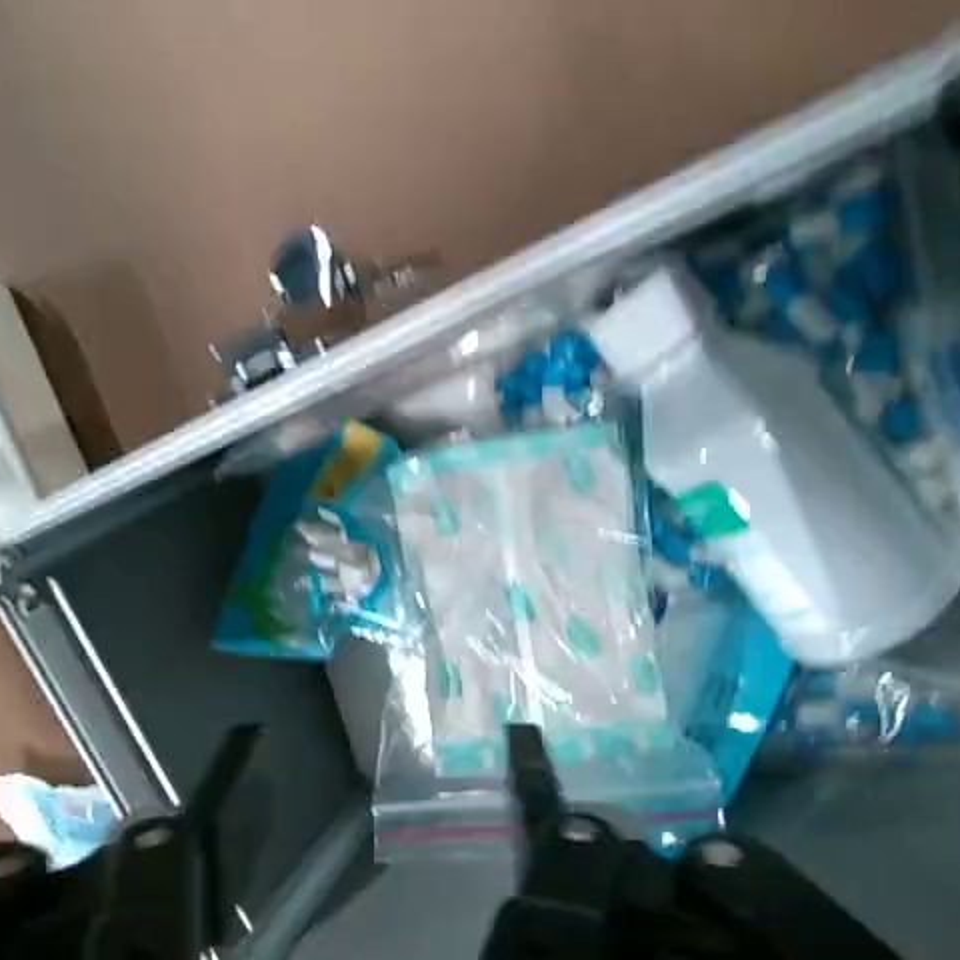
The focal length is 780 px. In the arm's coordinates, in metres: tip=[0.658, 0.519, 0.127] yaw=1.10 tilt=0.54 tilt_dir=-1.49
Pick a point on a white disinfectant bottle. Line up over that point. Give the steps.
White disinfectant bottle: pixel (793, 499)
Spot straight below the gripper: (519, 592)
Error right in the picture ≈ 0.064 m
Error up in the picture ≈ 0.039 m
Picture right, in the arm's axes = (cos(yaw), sin(yaw)) = (cos(1.10), sin(1.10)) = (0.454, 0.891)
Picture up, in the arm's axes = (-sin(yaw), cos(yaw)) = (-0.891, 0.454)
Move = error right × picture right + error up × picture up = 0.064 × (0.454, 0.891) + 0.039 × (-0.891, 0.454) = (-0.006, 0.075) m
Goal = tip + move = (0.658, 0.519) + (-0.006, 0.075) = (0.652, 0.594) m
Distance to move = √((-0.006)² + 0.075²) = 0.075 m
Lined up to begin with (within 0.02 m)? 0.075 ≥ 0.02, so no
